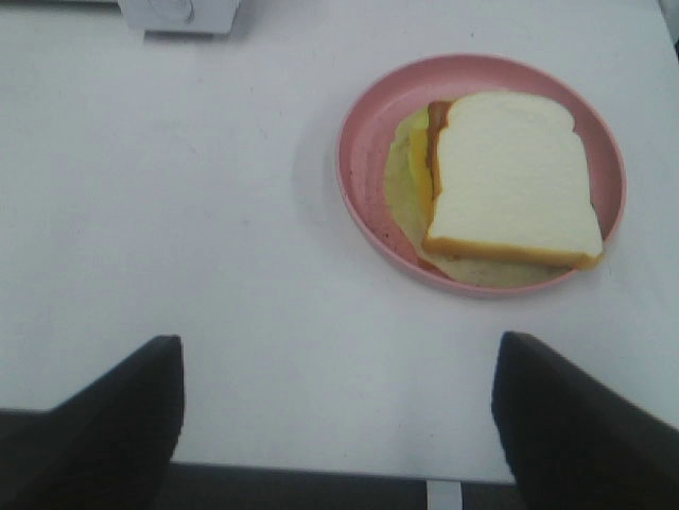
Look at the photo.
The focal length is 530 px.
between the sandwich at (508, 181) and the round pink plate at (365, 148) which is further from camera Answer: Probably the round pink plate.
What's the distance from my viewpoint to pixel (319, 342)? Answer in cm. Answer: Roughly 35.8cm.
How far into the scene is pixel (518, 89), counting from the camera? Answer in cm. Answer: Around 43.4cm.
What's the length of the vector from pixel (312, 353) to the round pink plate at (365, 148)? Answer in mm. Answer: It comes to 170mm.
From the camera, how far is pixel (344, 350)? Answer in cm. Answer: I'd say 35.6cm.
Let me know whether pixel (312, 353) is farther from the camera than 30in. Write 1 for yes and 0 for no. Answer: 0
